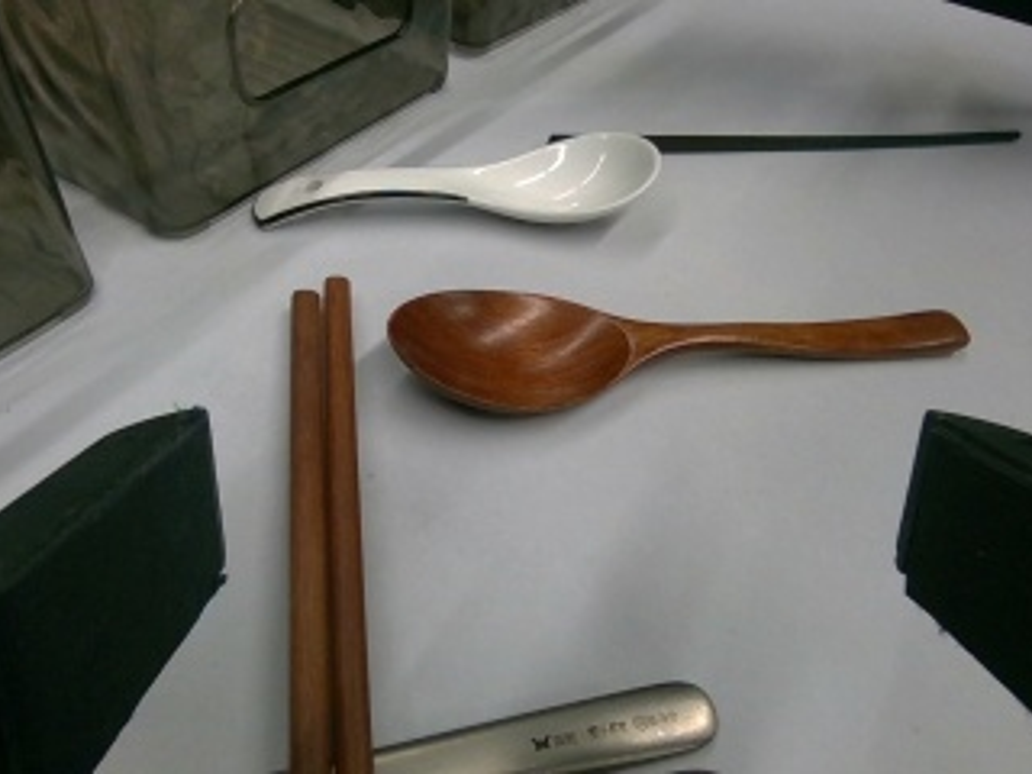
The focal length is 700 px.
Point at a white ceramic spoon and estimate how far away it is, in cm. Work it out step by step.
Pixel: (507, 178)
Endpoints: (252, 210), (660, 170)
Size in the image = sqrt((660 - 252)**2 + (210 - 170)**2) = 410 px
Physical size ~ 13.4 cm
Depth = focal length * physical size / size in the image = 700 * 13.4 / 410 = 22.9 cm
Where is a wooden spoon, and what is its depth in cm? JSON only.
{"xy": [524, 346], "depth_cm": 18.5}
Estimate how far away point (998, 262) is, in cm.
26.7
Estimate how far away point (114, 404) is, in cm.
17.5
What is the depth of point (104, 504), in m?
0.061
